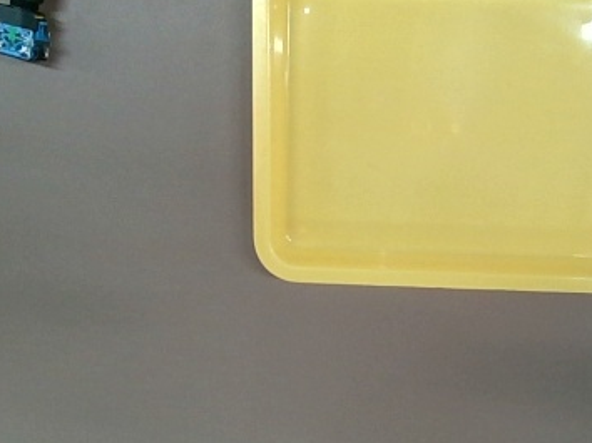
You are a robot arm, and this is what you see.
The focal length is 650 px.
Operator: Is the spot at pixel (10,423) further away from the camera than the spot at pixel (567,331)? Reply YES or NO.
Robot: YES.
Operator: Quick sanity check: the spot at pixel (539,146) more than 100 centimetres out from the camera? Reply YES or NO.
Robot: NO.
Operator: What's the camera's distance to the spot at pixel (336,295)? Round it. Answer in a sentence.
Robot: The z-distance from the camera to the spot at pixel (336,295) is 58 centimetres.
Operator: How far does the spot at pixel (489,72) lie from the point of view of this shot? Round it. Answer in a sentence.
Robot: Relative to the camera, the spot at pixel (489,72) sits at a depth of 52 centimetres.
Operator: How far from the camera would you say the spot at pixel (331,280) is? Round it. Answer in a sentence.
Robot: The spot at pixel (331,280) has a depth from the camera of 55 centimetres.
Operator: camera to the spot at pixel (529,47) distance pls
Round it. Answer in a sentence.
Robot: The depth of the spot at pixel (529,47) is 52 centimetres.
Operator: Compute the norm of the vector from the spot at pixel (539,146) to the spot at pixel (489,72). Round it. Answer in a sentence.
Robot: The Euclidean distance from the spot at pixel (539,146) to the spot at pixel (489,72) measures 7 centimetres.
